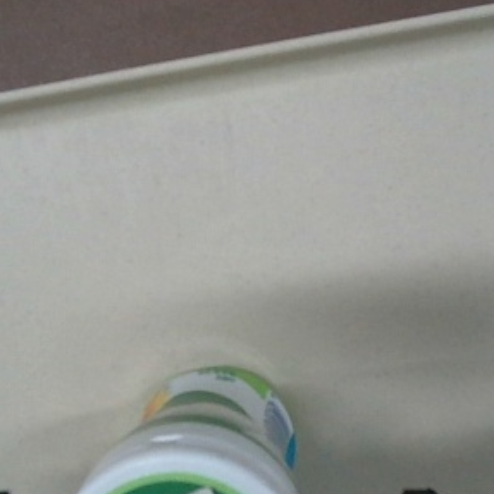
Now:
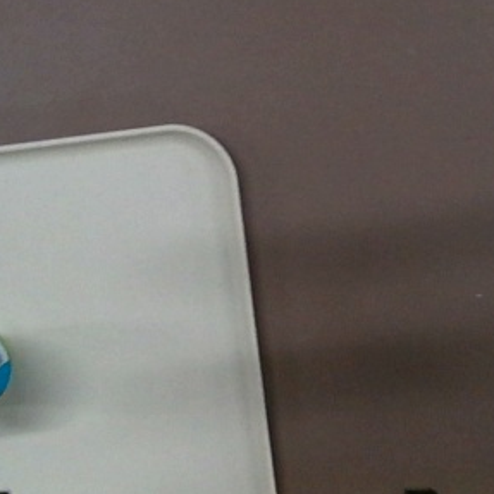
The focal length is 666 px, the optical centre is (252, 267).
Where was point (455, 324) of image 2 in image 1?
out of view
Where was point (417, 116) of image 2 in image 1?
out of view
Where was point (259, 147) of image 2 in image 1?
out of view
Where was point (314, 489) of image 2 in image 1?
out of view
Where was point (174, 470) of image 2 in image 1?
out of view
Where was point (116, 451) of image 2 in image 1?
out of view
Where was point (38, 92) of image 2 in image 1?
out of view
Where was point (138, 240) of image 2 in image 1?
out of view
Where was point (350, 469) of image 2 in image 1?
out of view
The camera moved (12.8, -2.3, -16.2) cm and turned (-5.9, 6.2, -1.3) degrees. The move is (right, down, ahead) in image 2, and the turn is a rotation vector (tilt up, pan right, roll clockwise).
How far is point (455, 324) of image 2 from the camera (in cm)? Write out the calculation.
Match in image 1: out of view, so can't triangulate
Estimated depth ≈ 39.8 cm
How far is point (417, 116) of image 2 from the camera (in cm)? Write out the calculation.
Match in image 1: out of view, so can't triangulate
Estimated depth ≈ 37.2 cm
